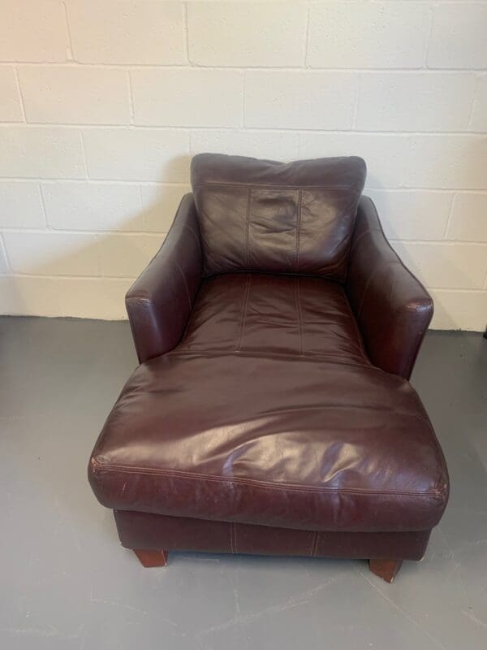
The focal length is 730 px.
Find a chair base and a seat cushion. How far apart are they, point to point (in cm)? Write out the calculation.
Chair base: pixel (265, 542), depth ≈ 185.8 cm
Seat cushion: pixel (271, 444), depth ≈ 173.9 cm
Gap across the image ≈ 26.8 cm
Depth gap = 185.8 − 173.9 = 11.9 cm
Total distance = √(gap across the image² + depth gap²) = √(26.8² + 11.9²) = 29.3 cm
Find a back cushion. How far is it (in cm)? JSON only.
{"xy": [277, 214], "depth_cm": 239.1}
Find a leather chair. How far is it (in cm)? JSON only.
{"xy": [273, 378], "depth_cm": 191.0}
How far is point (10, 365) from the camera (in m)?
2.727
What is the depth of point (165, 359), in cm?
201.8
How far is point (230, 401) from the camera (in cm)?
182.9
